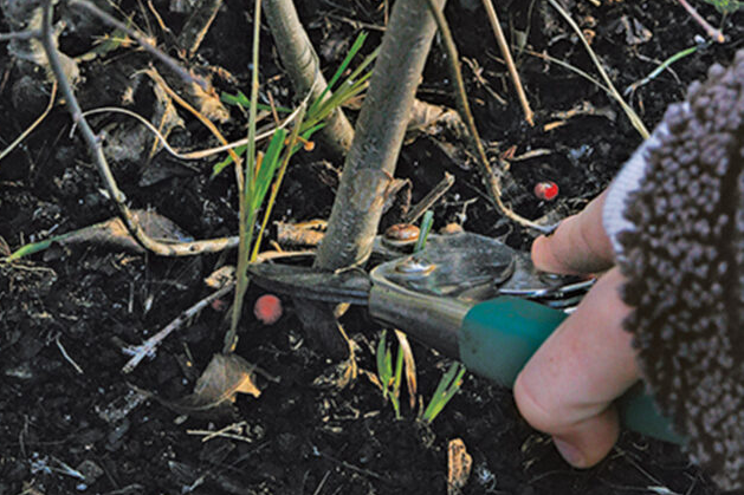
the pruning shear distance to camera ... 61.8 centimetres
farther from camera (the green rubber handle vs the wood chip at (458, 473)) ... The wood chip
the point at (642, 4) distance from lens ... 78.0 centimetres
measured depth of the dry stick at (97, 145) ... 59.7 centimetres
depth of the point at (602, 75) ... 76.0 centimetres
viewer distance to the point at (511, 10) ... 77.7 centimetres
the point at (83, 54) z-depth ... 74.4 centimetres
